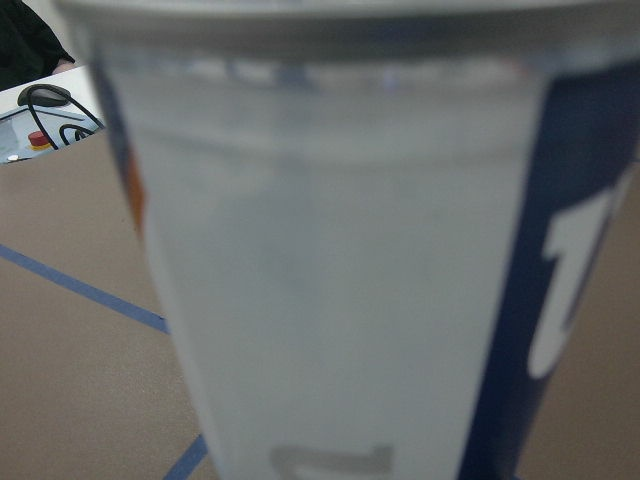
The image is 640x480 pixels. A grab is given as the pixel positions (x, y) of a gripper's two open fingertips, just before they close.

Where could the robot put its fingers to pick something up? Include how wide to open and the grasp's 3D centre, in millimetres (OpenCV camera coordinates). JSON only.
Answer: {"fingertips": [[536, 338], [585, 359]], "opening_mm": 27, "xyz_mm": [142, 63, 273]}

